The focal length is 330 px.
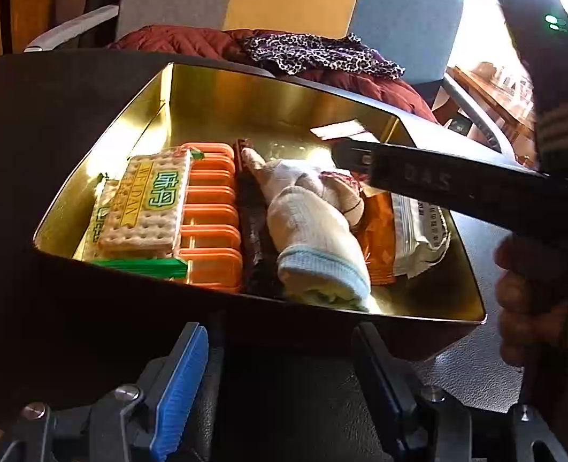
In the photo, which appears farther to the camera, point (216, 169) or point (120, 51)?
point (120, 51)

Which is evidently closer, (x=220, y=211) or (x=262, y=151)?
(x=220, y=211)

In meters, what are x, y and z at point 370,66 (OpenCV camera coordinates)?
(0.206, -0.393, 0.696)

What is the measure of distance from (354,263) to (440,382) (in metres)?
0.12

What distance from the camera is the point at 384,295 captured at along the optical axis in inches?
9.27

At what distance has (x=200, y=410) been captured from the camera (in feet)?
0.52

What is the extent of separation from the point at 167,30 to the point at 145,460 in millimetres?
908

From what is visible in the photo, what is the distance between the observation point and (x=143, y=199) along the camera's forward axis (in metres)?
0.18

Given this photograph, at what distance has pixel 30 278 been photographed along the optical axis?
0.591 feet

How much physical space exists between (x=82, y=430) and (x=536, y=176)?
0.15m

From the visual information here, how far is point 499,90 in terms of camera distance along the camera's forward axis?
118.2 cm

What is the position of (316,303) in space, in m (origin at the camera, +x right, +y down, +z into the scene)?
(0.017, 0.036, 0.162)

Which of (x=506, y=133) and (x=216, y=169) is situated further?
(x=506, y=133)

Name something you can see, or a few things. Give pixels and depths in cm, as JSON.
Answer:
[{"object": "rolled white sock", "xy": [318, 237], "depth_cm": 16.5}, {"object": "gold-lined tray", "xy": [286, 93], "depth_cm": 34.7}, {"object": "cracker packet", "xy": [150, 211], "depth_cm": 17.7}, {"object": "orange plastic rack", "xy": [211, 221], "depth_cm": 20.8}]

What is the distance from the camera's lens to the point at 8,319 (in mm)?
155

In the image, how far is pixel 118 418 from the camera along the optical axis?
0.207 feet

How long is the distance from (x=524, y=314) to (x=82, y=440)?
16.8cm

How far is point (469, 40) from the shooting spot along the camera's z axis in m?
1.11
